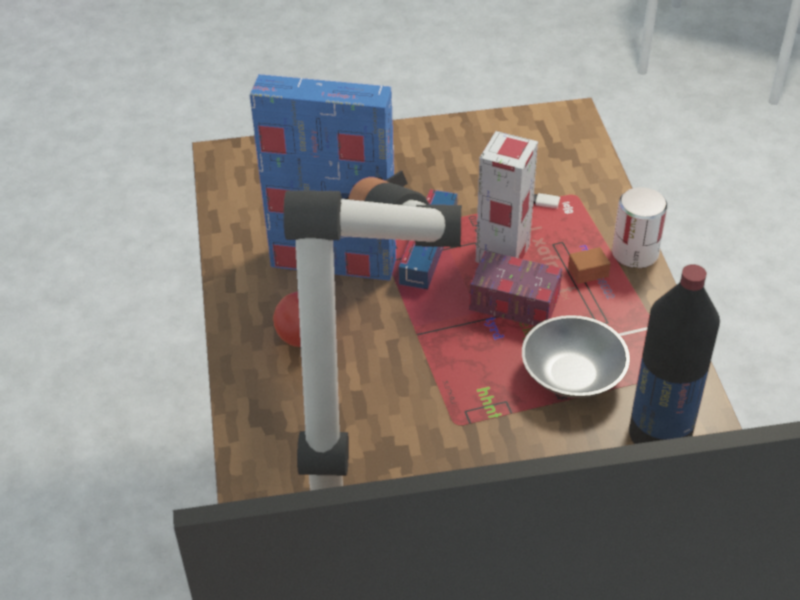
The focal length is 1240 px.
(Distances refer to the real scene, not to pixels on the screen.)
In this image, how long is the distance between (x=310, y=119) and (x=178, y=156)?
1.692 m

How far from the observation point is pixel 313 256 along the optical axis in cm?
135.5

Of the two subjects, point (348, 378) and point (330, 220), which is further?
point (348, 378)

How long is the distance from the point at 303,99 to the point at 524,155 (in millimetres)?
339

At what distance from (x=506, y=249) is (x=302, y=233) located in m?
0.648

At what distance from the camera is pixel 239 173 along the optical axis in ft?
7.016

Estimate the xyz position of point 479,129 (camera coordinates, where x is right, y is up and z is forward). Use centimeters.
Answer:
(14.2, 30.4, 221.4)

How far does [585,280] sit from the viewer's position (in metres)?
1.933

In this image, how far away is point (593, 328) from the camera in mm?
1823

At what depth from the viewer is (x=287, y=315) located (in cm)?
180.3

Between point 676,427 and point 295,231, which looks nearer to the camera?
point 295,231

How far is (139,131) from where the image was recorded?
3.443 meters

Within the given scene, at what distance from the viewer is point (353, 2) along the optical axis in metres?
3.886

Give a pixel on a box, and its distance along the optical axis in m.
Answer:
[506, 196], 1.851 m

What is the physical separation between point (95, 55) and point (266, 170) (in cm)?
208.0

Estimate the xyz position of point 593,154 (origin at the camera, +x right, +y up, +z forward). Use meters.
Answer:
(0.337, 0.253, 2.159)

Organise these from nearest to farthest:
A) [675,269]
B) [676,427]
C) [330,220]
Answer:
[330,220] < [676,427] < [675,269]

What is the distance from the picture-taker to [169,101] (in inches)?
139.29
